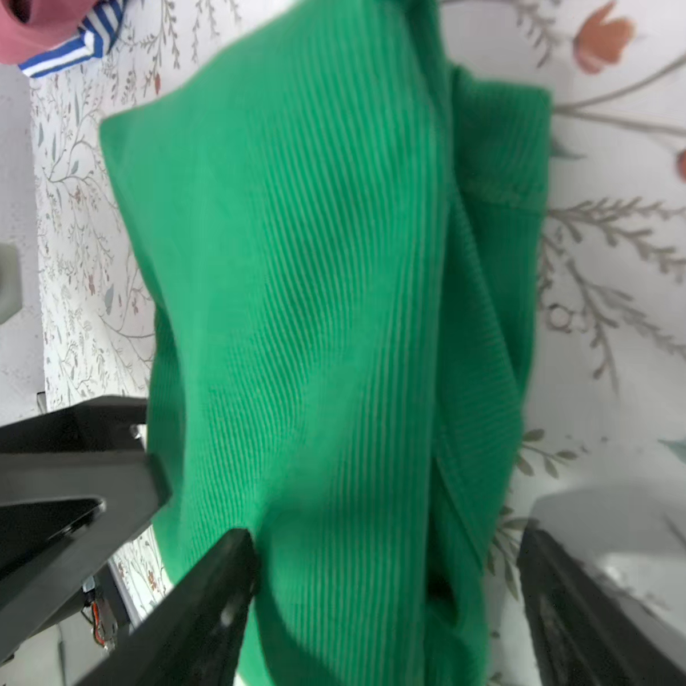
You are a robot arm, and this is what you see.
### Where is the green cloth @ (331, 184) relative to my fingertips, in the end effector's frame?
Left by 10 mm, up by 78 mm, forward by 20 mm

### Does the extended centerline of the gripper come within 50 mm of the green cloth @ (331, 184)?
Nope

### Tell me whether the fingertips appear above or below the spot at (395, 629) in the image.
Above

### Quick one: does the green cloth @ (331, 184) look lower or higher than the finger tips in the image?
Higher

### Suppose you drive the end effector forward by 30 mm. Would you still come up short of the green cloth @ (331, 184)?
Nope

